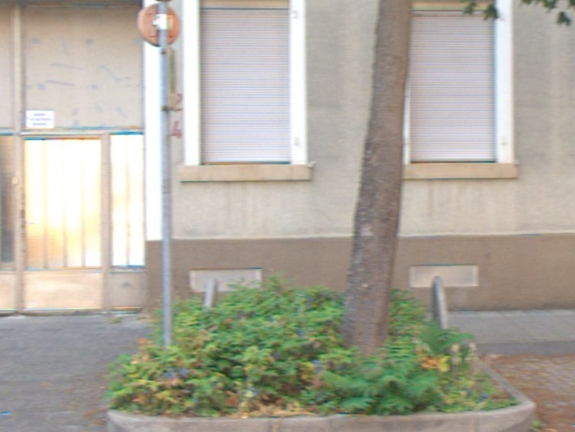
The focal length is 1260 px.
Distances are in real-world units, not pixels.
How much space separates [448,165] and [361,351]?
21.1ft

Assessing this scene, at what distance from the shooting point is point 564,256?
15.1 metres

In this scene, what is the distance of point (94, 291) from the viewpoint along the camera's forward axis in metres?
15.7

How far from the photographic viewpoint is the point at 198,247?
15.0 meters

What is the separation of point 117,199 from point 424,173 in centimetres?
378

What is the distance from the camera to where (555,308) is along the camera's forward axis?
15.1 m

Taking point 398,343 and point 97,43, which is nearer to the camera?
point 398,343

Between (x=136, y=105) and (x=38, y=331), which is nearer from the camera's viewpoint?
(x=38, y=331)

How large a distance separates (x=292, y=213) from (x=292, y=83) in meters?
1.50

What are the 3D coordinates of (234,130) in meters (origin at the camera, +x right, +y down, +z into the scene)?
(-0.62, -0.98, 15.23)

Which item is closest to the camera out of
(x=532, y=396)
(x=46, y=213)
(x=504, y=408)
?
(x=504, y=408)

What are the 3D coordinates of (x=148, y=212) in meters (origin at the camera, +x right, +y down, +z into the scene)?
(-1.67, -0.04, 15.57)

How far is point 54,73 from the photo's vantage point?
15.7 metres

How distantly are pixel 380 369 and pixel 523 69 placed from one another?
7.38 m

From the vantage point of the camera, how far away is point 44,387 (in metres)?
11.0

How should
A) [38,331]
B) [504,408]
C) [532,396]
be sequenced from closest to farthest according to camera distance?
[504,408] < [532,396] < [38,331]

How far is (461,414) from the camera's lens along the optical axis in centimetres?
854

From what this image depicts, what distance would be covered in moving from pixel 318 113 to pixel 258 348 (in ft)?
21.9

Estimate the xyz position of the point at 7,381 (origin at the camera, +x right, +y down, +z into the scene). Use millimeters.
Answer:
(-2422, 1371, 11319)

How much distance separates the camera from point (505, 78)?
49.8 feet

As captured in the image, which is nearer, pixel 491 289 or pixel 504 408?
pixel 504 408

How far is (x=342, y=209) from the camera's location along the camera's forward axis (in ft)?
49.6

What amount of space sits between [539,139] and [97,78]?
5.44 metres
